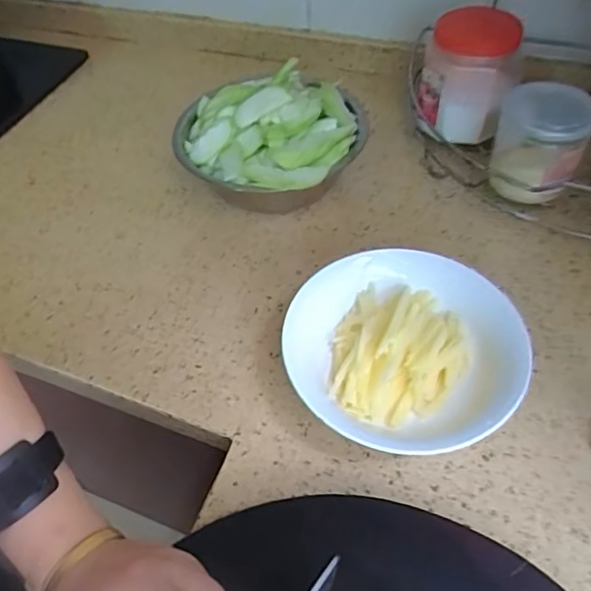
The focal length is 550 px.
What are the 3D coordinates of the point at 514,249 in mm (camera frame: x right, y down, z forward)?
(221, -46, 566)

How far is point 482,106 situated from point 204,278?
0.356 meters

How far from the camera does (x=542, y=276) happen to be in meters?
0.544

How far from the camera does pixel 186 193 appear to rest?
25.14 inches

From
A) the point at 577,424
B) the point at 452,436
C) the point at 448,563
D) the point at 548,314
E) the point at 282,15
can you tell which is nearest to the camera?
the point at 448,563

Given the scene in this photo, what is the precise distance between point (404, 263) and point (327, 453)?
18.0 cm

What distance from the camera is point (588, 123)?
51.7cm

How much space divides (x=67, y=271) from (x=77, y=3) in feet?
1.820

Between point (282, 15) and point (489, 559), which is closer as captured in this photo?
point (489, 559)

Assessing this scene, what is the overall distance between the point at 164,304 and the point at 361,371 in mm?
213

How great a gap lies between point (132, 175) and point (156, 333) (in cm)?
24.5

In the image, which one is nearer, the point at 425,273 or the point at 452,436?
the point at 452,436

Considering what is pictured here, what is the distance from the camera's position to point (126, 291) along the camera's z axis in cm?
54.7

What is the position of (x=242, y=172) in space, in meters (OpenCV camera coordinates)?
(-0.054, -0.124, 0.554)

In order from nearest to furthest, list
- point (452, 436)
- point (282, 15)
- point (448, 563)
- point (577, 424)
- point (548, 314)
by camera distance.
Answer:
point (448, 563), point (452, 436), point (577, 424), point (548, 314), point (282, 15)

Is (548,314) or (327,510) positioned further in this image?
(548,314)

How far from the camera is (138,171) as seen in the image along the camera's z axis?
66.9cm

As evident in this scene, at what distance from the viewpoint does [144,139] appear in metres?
0.703

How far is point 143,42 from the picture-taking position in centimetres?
88.1

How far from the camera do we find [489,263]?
0.559 metres

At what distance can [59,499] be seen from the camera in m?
0.320

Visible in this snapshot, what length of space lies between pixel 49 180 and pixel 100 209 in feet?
0.321

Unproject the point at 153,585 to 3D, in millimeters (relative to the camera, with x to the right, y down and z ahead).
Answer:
(-72, 147, 277)
